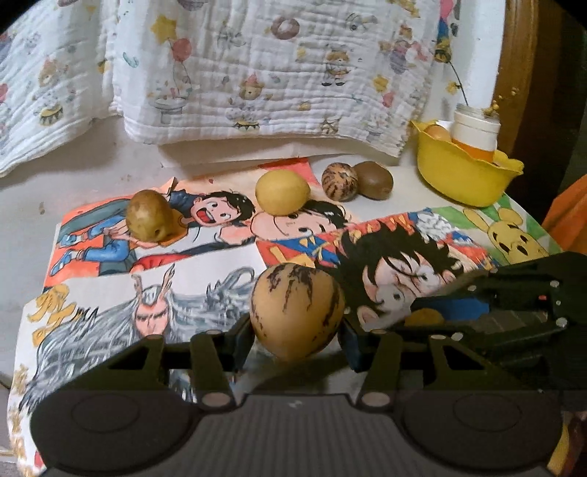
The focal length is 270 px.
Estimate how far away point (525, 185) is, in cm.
47.4
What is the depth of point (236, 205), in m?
0.331
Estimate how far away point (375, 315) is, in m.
0.221
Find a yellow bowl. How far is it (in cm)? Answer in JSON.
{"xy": [476, 182], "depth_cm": 34.0}
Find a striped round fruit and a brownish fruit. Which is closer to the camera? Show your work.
Striped round fruit: at (296, 302), depth ≈ 12.7 cm
Brownish fruit: at (376, 181), depth ≈ 34.8 cm
Depths: 12.7 < 34.8
Answer: striped round fruit
